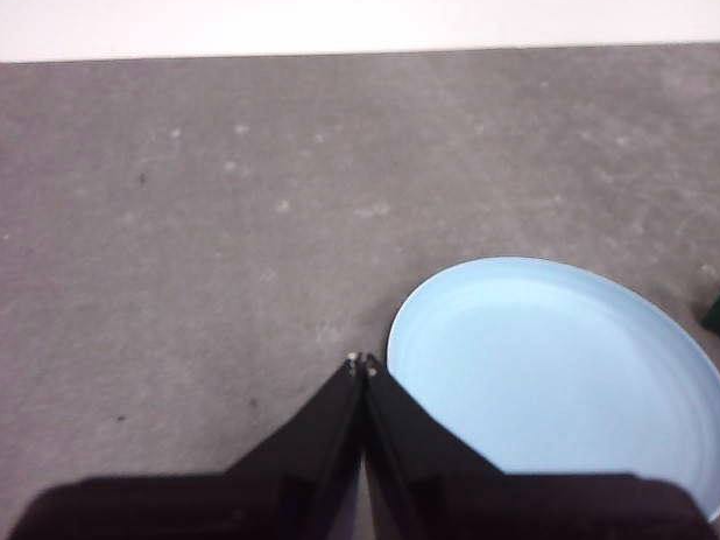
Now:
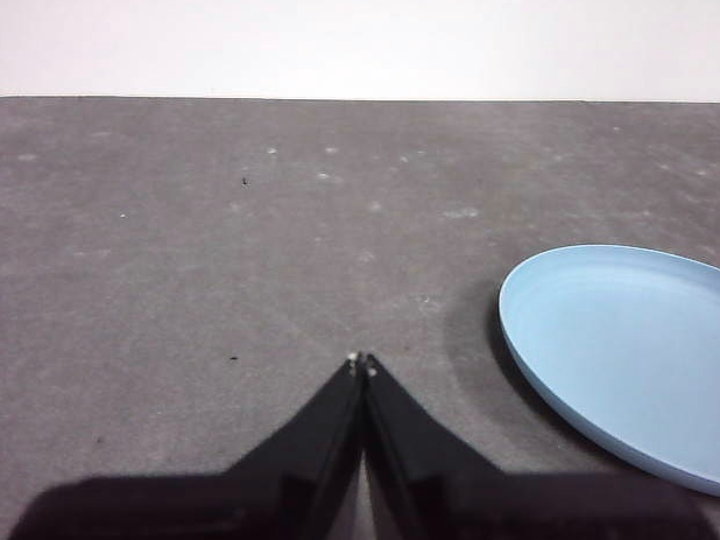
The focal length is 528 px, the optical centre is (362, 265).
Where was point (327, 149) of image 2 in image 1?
[237, 129]
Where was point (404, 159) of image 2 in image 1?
[320, 138]
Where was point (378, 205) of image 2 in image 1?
[286, 205]
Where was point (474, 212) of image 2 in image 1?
[385, 208]
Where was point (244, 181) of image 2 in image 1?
[142, 179]
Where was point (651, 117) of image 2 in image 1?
[582, 66]
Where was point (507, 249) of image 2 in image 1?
[413, 254]
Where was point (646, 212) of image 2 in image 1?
[556, 197]
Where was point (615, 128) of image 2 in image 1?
[543, 85]
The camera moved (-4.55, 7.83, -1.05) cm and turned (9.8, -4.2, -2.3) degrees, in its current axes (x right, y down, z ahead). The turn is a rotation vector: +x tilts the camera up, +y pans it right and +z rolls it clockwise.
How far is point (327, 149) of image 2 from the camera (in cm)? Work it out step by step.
Match in image 1: (237, 129)
Lens distortion: small
With the camera's turn undone = (237, 129) rotated by (-9.8, 4.2, 2.3) degrees = (284, 219)
Parallax in y = 219 - 149 = 70 px
Pixels from centre = 219 - 265 = -46 px
Depth = (focal length * move down - pixels from centre * move ahead) / parallax = (528 * 7.83 - (-46) * (-1.05)) / 70 = (4134.24 - 48.3) / 70 = 4085.94 / 70 = 58.4 cm
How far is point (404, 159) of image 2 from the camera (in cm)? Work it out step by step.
Match in image 1: (320, 138)
Lens distortion: small
With the camera's turn undone = (320, 138) rotated by (-9.8, 4.2, 2.3) degrees = (363, 230)
Parallax in y = 230 - 159 = 71 px
Pixels from centre = 230 - 265 = -35 px
Depth = (focal length * move down - pixels from centre * move ahead) / parallax = (528 * 7.83 - (-35) * (-1.05)) / 71 = (4134.24 - 36.75) / 71 = 4097.49 / 71 = 57.7 cm
